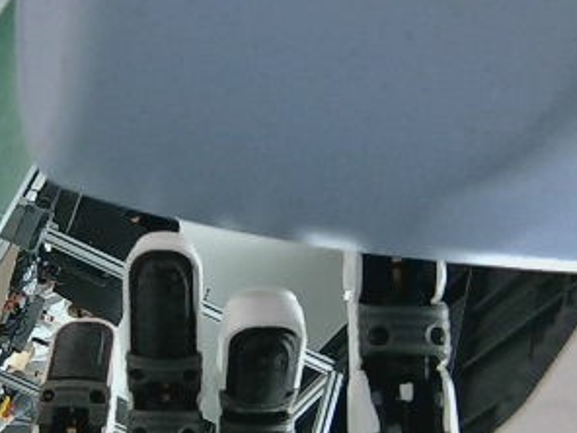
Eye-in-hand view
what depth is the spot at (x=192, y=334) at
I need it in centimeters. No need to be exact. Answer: 21 cm
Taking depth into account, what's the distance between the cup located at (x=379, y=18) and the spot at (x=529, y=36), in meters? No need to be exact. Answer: 0.02 m
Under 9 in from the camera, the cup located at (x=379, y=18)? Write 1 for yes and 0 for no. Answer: 1
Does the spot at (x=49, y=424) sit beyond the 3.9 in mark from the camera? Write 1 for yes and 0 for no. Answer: 1
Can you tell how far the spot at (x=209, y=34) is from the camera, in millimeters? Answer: 111 mm
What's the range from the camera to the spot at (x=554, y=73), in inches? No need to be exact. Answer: 5 in
